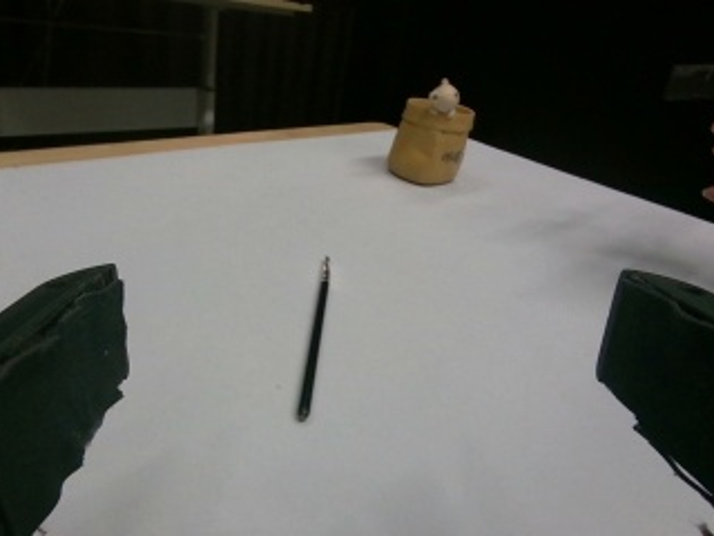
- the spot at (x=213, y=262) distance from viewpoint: 31.1 cm
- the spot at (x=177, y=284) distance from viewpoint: 28.2 cm
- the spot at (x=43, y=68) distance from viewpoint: 173.4 cm
